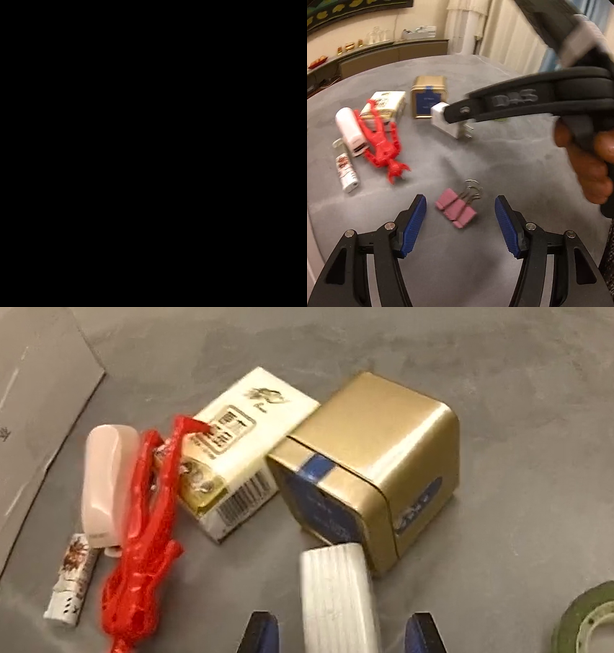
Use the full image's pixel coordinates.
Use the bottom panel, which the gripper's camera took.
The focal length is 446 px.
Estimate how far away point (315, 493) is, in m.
0.142
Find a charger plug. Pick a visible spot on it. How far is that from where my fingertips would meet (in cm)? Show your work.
Where the fingertips would meet: at (339, 632), depth ~ 12.9 cm
Charger plug: at (344, 615), depth ~ 13.0 cm
Forward = object depth - fingertip depth = 13.0 - 12.9 = 0.1 cm
Right of the fingertips ~ 0.1 cm
Down from the fingertips ~ -0.5 cm
Distance = sqrt(forward**2 + right**2 + down**2) = sqrt(0.1**2 + 0.1**2 + (-0.5)**2) = 0.5 cm
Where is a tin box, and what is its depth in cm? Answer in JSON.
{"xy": [379, 458], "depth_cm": 13.8}
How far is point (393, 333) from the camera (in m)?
0.254
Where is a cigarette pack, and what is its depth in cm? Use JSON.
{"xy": [241, 458], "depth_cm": 18.1}
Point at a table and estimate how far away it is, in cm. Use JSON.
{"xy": [557, 379], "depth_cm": 20.7}
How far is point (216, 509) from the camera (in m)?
0.178
